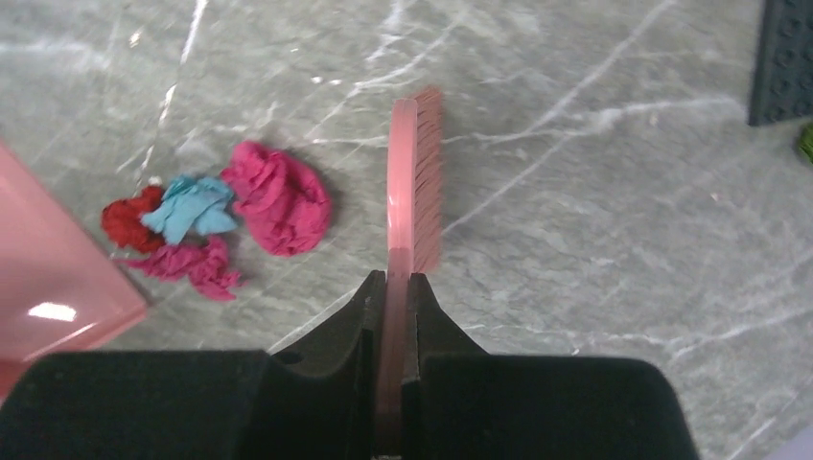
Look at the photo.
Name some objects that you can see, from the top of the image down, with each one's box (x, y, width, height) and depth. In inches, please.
1. crumpled red cloth: [221, 141, 111, 116], 9.7 in
2. pink plastic dustpan: [0, 144, 147, 258], 11.1 in
3. crumpled light blue cloth: [141, 175, 96, 69], 9.6 in
4. crumpled red cloth: [101, 186, 64, 67], 9.6 in
5. crumpled red cloth: [117, 236, 125, 65], 10.3 in

